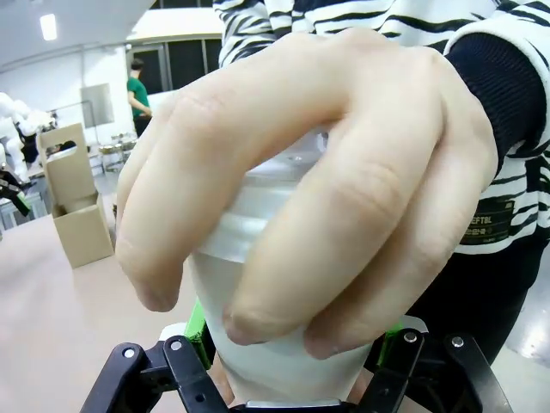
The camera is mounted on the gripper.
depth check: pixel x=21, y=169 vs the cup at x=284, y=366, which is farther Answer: Pixel x=21, y=169 is more distant.
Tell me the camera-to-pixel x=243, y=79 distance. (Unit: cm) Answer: The depth is 6.5 cm.
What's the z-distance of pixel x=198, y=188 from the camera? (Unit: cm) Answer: The depth is 6.6 cm.
